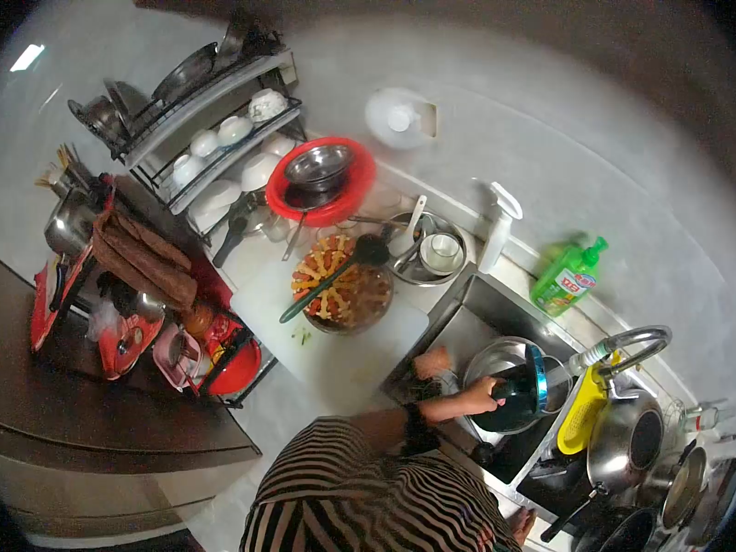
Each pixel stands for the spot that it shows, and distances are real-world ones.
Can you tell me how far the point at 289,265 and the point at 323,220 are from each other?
0.512 ft

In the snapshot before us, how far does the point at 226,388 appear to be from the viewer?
1.191 meters

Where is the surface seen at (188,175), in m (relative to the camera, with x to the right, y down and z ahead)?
(-0.497, -0.278, 0.631)

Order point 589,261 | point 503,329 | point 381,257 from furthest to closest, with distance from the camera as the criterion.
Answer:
point 503,329 > point 381,257 > point 589,261

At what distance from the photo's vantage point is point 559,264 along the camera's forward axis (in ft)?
1.717

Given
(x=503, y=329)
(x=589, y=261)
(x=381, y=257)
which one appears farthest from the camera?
(x=503, y=329)

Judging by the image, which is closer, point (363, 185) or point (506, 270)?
point (506, 270)

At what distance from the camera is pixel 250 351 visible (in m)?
1.259

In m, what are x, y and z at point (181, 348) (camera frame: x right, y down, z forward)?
(-0.804, 0.309, 0.991)

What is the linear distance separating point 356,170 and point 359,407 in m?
0.629

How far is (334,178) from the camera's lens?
0.771m

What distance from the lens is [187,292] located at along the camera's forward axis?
66.9 cm

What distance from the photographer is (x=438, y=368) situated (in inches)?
29.15

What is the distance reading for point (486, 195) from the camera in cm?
61.7

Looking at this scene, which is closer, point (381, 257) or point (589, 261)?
point (589, 261)

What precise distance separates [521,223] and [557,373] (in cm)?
34.5

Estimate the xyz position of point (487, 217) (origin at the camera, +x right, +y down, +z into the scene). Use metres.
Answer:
(0.312, -0.152, 0.678)

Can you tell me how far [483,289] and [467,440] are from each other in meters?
0.443

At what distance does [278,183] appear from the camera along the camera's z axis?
76.8 centimetres

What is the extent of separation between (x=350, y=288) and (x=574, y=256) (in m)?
0.514

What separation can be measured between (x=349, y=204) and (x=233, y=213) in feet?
1.347

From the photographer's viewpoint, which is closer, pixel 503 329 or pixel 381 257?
pixel 381 257

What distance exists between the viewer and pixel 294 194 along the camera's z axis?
30.42 inches
